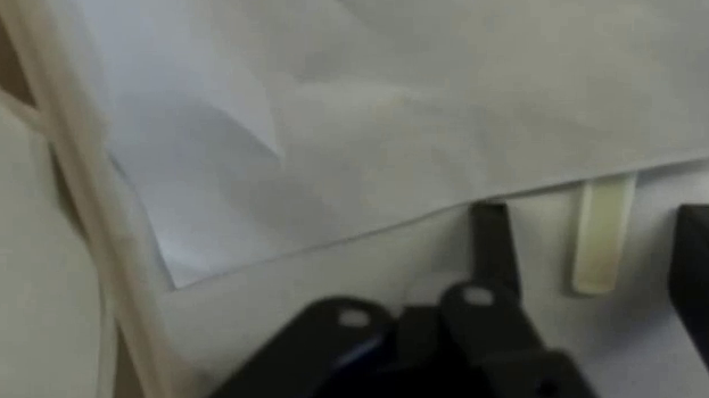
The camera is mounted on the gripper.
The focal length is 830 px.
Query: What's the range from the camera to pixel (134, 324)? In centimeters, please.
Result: Maybe 13.1 centimeters.
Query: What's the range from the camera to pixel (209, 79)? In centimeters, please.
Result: Maybe 15.9 centimeters.
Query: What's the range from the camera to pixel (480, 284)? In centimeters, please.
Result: Maybe 12.9 centimeters.
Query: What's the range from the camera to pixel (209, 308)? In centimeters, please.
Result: Maybe 18.0 centimeters.
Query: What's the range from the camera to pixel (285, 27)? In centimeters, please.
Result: Maybe 15.3 centimeters.
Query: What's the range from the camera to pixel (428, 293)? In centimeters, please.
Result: Maybe 17.2 centimeters.
